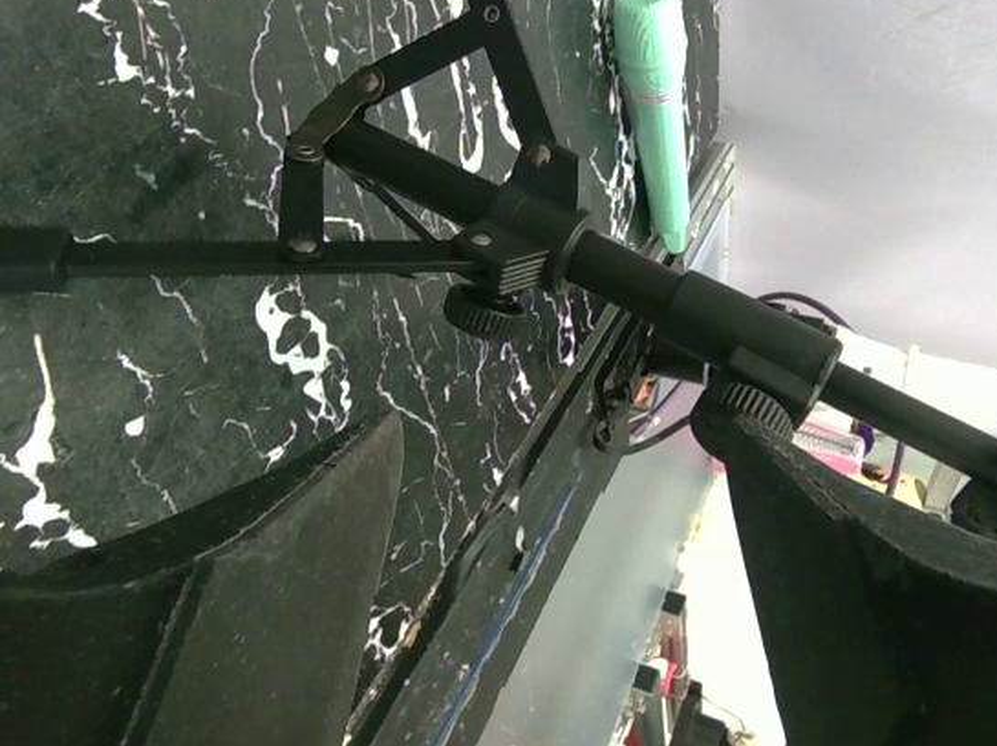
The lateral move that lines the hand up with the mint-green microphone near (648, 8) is 46 millimeters right.
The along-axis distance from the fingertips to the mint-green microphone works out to 341 millimeters.
